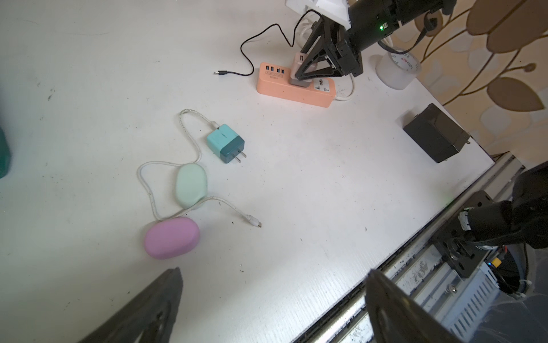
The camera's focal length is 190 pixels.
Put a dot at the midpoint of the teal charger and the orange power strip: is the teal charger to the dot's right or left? Left
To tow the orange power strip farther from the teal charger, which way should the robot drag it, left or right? Right
